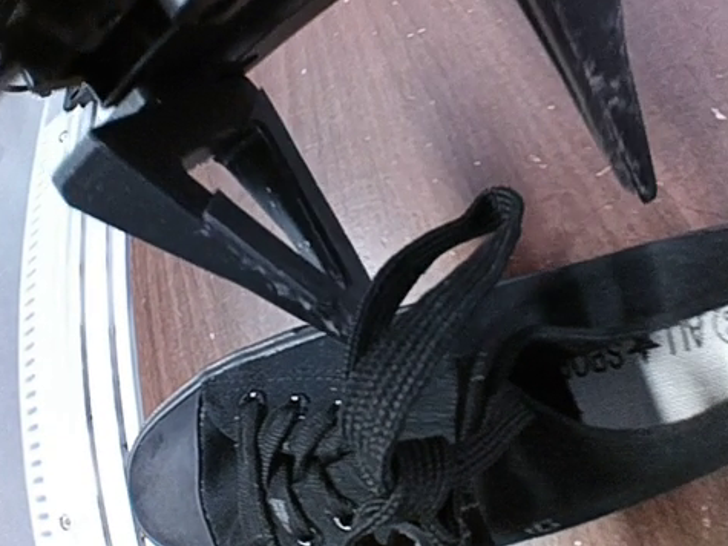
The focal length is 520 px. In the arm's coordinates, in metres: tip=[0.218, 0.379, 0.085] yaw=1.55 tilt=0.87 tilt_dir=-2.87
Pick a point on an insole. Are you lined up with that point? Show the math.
Insole: pixel (664, 378)
Going straight down, the gripper lands at: (514, 487)
Error right in the picture ≈ 0.049 m
Error up in the picture ≈ 0.028 m
Picture right, in the arm's axes = (cos(yaw), sin(yaw)) = (cos(1.55), sin(1.55)) = (0.021, 1.000)
Picture up, in the arm's axes = (-sin(yaw), cos(yaw)) = (-1.000, 0.021)
Move = error right × picture right + error up × picture up = 0.049 × (0.021, 1.000) + 0.028 × (-1.000, 0.021) = (-0.027, 0.050) m
Goal = tip + move = (0.218, 0.379) + (-0.027, 0.050) = (0.191, 0.429) m
Length of the move = √((-0.027)² + 0.050²) = 0.057 m
Lined up (within 0.02 m)? 0.057 ≥ 0.02, so no
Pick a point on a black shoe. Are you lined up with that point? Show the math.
Black shoe: pixel (538, 445)
Going straight down, the gripper lands at: (514, 487)
Error right in the picture ≈ 0.017 m
Error up in the picture ≈ 0.013 m
Picture right, in the arm's axes = (cos(yaw), sin(yaw)) = (cos(1.55), sin(1.55)) = (0.021, 1.000)
Picture up, in the arm's axes = (-sin(yaw), cos(yaw)) = (-1.000, 0.021)
Move = error right × picture right + error up × picture up = 0.017 × (0.021, 1.000) + 0.013 × (-1.000, 0.021) = (-0.013, 0.017) m
Goal = tip + move = (0.218, 0.379) + (-0.013, 0.017) = (0.205, 0.396) m
Length of the move = √((-0.013)² + 0.017²) = 0.021 m
Lined up (within 0.02 m)? 0.021 ≥ 0.02, so no
